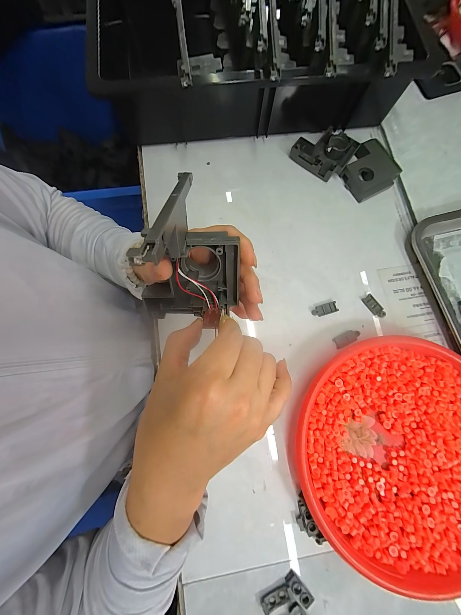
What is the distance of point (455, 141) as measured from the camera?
375mm

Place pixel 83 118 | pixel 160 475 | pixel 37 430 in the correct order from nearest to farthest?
pixel 160 475 < pixel 37 430 < pixel 83 118

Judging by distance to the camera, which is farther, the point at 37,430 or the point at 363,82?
the point at 363,82

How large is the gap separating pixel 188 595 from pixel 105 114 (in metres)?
1.06

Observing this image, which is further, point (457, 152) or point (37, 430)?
point (457, 152)

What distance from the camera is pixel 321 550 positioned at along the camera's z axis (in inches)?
9.96

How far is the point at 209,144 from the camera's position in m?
0.36

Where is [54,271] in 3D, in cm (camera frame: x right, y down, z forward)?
(-15.3, -3.1, 19.5)

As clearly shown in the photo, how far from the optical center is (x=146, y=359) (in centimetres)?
29.6

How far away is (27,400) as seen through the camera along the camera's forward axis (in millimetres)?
152

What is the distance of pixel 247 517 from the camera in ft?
0.85

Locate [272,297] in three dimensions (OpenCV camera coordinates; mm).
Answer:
(59, -13, 314)

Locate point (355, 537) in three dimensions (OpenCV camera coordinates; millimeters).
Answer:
(135, 247, 241)

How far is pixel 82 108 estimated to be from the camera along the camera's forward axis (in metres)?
0.68

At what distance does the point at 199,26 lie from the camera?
44.1 cm

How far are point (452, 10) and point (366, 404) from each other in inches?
29.70

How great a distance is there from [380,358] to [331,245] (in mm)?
171

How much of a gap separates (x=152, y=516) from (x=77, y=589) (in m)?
0.12

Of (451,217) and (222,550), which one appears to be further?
(451,217)

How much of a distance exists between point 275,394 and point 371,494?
0.22 metres

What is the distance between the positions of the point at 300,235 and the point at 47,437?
0.36 m

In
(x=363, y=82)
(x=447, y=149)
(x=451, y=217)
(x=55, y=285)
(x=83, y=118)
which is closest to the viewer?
(x=55, y=285)

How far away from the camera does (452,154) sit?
369mm
